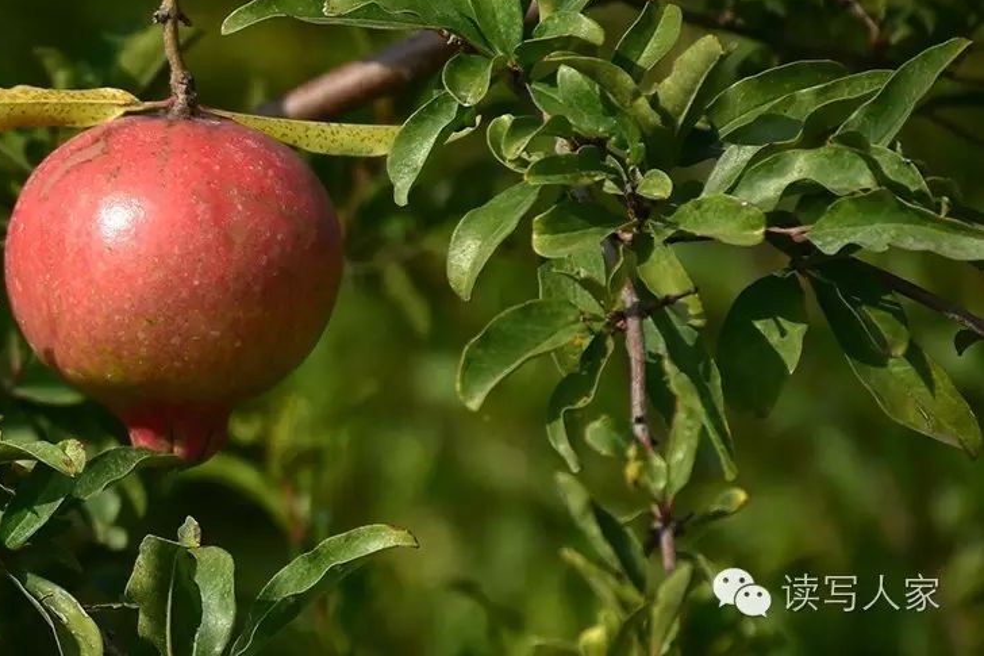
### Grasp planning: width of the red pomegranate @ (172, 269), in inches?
I'd estimate 2.9 inches.

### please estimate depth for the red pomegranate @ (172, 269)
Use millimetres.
I'd estimate 583 millimetres.

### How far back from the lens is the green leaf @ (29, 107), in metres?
It's 0.619 metres away.

